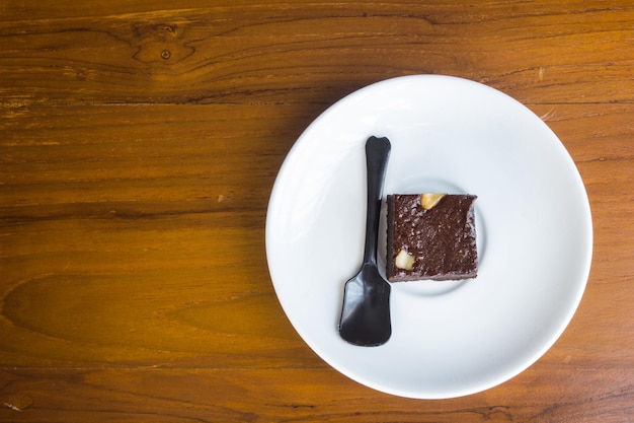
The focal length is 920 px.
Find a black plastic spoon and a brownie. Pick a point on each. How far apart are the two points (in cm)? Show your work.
Black plastic spoon: pixel (368, 279), depth ≈ 44.5 cm
Brownie: pixel (430, 237), depth ≈ 44.6 cm
Gap in the image plane ≈ 3.6 cm
Depth gap = 44.6 - 44.5 = 0.1 cm
Straight-line distance = sqrt(gap in the image plane^2 + depth gap^2) = sqrt(3.6^2 + 0.1^2) = 3.6 cm
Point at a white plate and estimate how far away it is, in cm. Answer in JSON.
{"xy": [506, 233], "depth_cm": 44.9}
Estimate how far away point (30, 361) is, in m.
0.472
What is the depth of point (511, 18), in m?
0.469
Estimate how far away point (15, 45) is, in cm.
47.9
